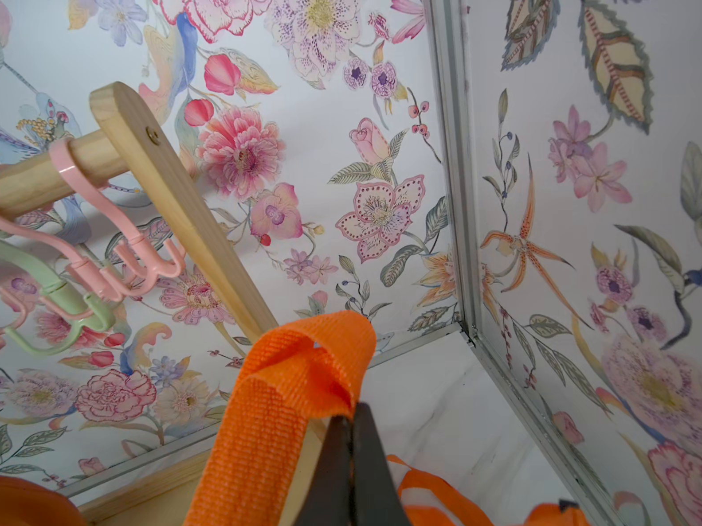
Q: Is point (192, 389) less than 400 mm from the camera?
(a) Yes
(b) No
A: (b)
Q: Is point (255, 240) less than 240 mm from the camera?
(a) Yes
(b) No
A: (b)
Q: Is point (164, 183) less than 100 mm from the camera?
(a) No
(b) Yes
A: (a)
